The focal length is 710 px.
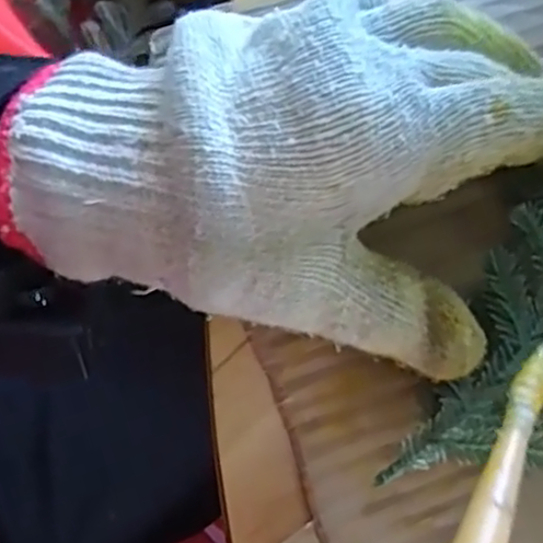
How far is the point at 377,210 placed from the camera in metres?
0.204

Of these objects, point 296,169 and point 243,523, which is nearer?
point 296,169

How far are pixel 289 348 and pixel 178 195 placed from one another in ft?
0.231

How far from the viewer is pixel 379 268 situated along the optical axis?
0.684 ft

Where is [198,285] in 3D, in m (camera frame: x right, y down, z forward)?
(-0.020, 0.004, 0.203)

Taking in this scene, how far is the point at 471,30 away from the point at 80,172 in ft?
0.415

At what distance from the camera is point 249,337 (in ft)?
0.785

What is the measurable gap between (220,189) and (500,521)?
0.105m

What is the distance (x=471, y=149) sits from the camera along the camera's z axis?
193mm

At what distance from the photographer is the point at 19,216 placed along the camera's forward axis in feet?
0.662

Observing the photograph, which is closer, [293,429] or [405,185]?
[405,185]

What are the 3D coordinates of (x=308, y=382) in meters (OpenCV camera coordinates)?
(0.012, 0.037, 0.232)

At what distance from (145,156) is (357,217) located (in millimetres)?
61

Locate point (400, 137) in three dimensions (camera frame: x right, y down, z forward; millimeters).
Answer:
(34, -35, 189)

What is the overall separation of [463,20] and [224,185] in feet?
0.318

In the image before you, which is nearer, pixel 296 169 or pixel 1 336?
pixel 296 169

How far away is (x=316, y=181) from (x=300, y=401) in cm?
7.8

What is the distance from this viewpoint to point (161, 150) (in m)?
0.194

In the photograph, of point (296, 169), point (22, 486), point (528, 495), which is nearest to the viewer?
point (296, 169)

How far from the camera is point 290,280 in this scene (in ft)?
0.665

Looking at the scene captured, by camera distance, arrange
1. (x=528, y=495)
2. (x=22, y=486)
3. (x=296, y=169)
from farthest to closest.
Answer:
(x=22, y=486) > (x=528, y=495) > (x=296, y=169)

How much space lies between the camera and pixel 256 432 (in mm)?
232

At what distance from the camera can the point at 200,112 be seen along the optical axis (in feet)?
0.616
